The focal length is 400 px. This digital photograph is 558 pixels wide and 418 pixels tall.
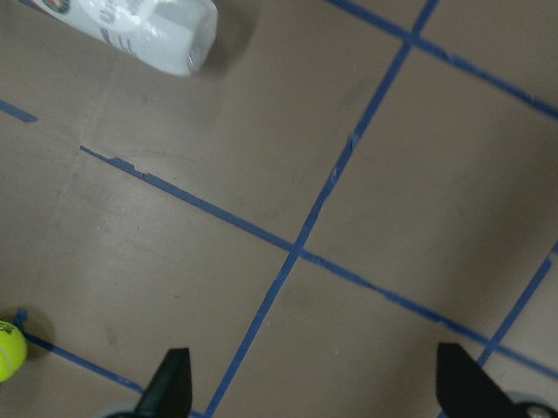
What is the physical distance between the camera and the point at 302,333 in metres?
0.449

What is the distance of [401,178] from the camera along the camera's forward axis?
0.408 metres

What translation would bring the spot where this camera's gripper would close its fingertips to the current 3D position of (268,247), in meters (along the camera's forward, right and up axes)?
(0.271, -0.027, 0.016)

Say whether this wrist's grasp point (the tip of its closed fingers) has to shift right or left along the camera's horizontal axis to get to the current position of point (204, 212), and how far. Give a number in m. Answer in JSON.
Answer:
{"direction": "left", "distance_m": 0.095}

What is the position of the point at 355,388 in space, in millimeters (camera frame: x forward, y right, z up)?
(459, 81, -208)

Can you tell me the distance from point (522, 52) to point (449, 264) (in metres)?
0.218

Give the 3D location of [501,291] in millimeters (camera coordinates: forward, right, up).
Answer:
(426, 230, -90)

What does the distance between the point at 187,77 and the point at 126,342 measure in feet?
1.001

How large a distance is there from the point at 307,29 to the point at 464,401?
1.149 ft

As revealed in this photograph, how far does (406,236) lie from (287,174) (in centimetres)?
14.0

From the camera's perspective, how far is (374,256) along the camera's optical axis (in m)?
0.426

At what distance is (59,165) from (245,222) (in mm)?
205

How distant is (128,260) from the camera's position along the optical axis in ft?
1.452

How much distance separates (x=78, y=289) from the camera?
453 millimetres

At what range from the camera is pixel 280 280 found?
0.437m

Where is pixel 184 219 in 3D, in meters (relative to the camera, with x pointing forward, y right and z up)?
(0.430, -0.106, -0.015)

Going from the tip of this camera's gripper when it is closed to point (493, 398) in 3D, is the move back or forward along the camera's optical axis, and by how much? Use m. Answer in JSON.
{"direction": "back", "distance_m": 0.049}

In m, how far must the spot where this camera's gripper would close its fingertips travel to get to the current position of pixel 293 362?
0.319

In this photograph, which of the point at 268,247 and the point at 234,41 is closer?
the point at 234,41

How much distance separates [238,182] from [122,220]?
0.134 m

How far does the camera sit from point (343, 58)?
389 millimetres

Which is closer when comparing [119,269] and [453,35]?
[453,35]

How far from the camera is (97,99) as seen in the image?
1.344 ft

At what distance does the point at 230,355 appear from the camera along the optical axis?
0.459 metres

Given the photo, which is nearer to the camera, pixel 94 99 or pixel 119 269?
pixel 94 99
